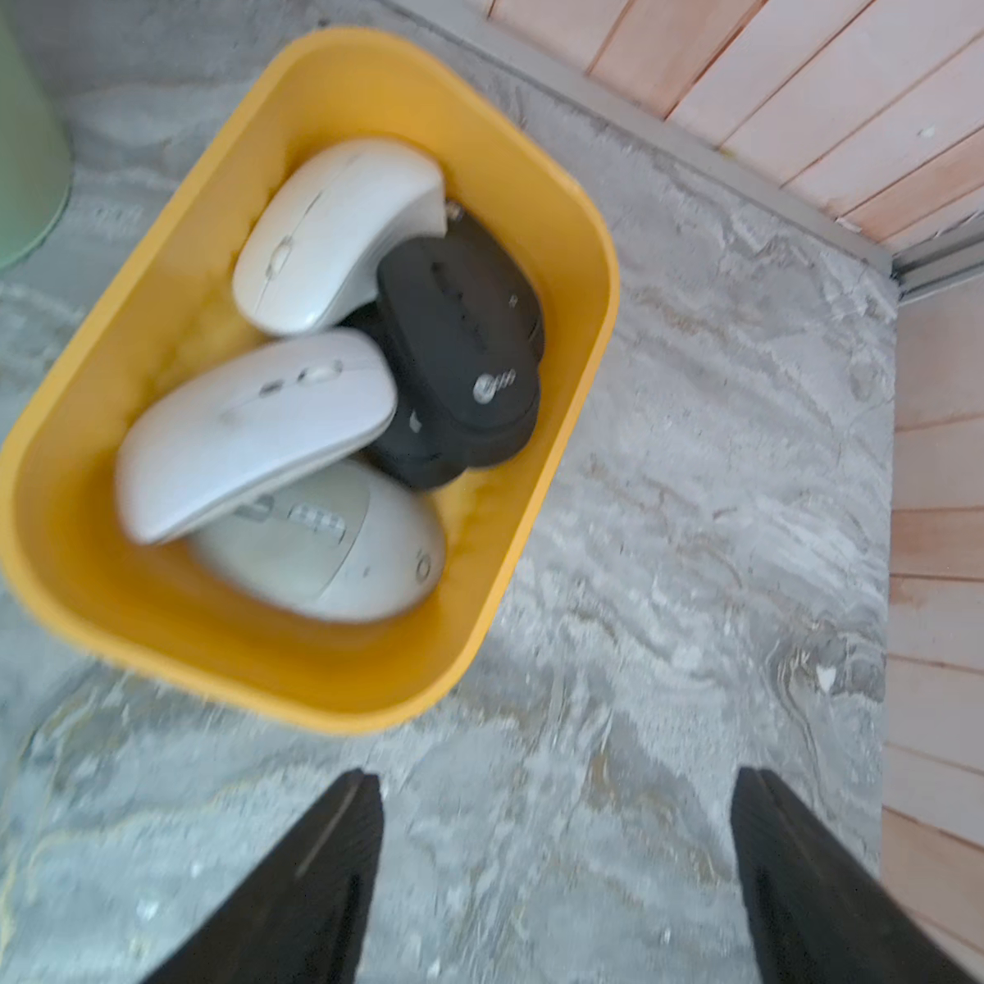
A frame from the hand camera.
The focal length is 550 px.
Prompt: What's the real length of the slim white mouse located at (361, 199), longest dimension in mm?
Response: ~105 mm

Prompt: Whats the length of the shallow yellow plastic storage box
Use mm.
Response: ~248 mm

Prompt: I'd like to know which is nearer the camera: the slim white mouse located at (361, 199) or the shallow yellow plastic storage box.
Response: the shallow yellow plastic storage box

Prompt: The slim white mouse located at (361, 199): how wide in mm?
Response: ~54 mm

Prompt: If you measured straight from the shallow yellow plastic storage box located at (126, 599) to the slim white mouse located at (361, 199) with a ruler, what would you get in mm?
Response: ~172 mm

